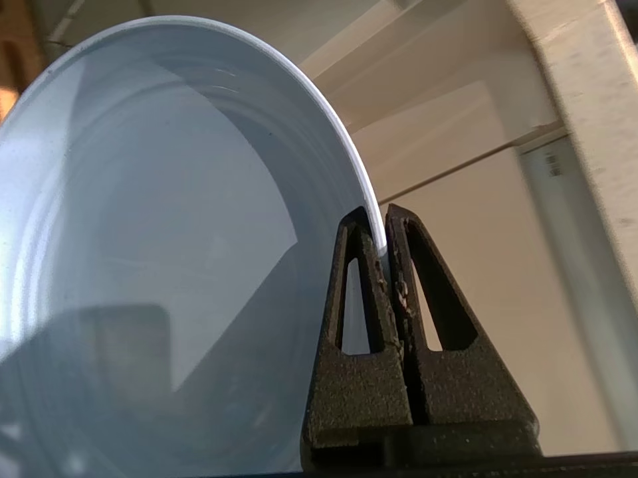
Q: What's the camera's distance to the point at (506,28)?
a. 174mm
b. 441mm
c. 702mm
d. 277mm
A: d. 277mm
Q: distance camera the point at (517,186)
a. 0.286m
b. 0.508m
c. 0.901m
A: a. 0.286m
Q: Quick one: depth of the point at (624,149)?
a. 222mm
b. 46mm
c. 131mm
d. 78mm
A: a. 222mm
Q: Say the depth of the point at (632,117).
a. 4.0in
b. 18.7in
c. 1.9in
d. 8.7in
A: d. 8.7in
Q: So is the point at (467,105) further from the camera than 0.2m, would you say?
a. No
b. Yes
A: b. Yes
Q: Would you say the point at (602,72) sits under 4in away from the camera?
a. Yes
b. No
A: b. No
